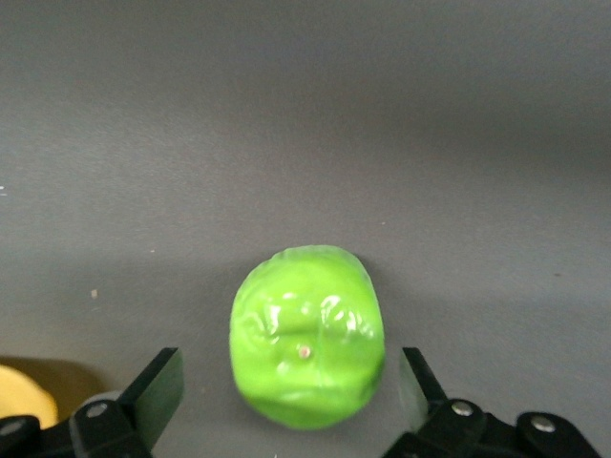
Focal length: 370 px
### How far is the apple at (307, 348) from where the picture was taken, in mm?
It's 128 millimeters away.

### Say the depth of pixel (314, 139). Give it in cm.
That's 20 centimeters.

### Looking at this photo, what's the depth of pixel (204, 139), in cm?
Around 20 centimeters.

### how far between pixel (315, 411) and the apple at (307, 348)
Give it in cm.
2 centimeters

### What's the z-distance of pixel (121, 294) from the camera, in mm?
197 millimeters or so.

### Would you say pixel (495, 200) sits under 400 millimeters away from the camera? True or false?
True.

